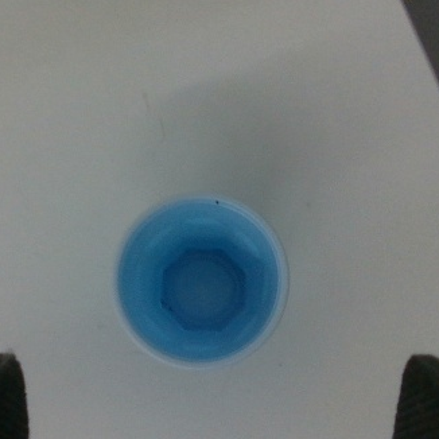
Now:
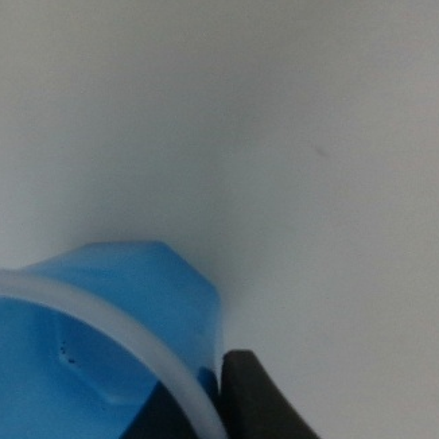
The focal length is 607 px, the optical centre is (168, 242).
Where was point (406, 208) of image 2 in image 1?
[341, 231]
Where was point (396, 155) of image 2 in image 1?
[335, 205]
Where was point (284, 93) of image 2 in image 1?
[281, 174]
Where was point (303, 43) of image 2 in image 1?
[290, 152]
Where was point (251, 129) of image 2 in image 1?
[264, 189]
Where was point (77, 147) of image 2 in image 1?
[180, 192]
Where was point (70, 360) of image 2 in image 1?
[165, 300]
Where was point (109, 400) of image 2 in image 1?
[185, 322]
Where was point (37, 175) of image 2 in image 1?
[158, 205]
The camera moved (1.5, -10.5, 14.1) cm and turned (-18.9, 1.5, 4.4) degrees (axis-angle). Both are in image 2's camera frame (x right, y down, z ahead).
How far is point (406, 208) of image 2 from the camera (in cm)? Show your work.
Same point in image 1: (341, 231)
Lens distortion: small
Corrected for the turn = (341, 231) rotated by (18.9, -1.5, -4.4) degrees = (325, 9)
Shift in y = 9 − 208 = -199 px
Pixels from centre = 9 − 242 = -233 px
Depth = (focal length × move down − pixels from centre × move ahead) ÷ shift = (607 × (-10.5) − (-233) × 14.1) ÷ (-199) = (-6373.5 − (-3285.3)) ÷ (-199) = -3088.2 ÷ (-199) = 15.5 cm
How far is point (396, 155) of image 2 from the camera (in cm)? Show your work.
Same point in image 1: (335, 205)
Lens distortion: small
Corrected for the turn = (335, 205) rotated by (18.9, -1.5, -4.4) degrees = (319, -20)
Shift in y = -20 − 155 = -175 px
Pixels from centre = -20 − 242 = -262 px
Depth = (focal length × move down − pixels from centre × move ahead) ÷ shift = (607 × (-10.5) − (-262) × 14.1) ÷ (-175) = (-6373.5 − (-3694.2)) ÷ (-175) = -2679.3 ÷ (-175) = 15.3 cm
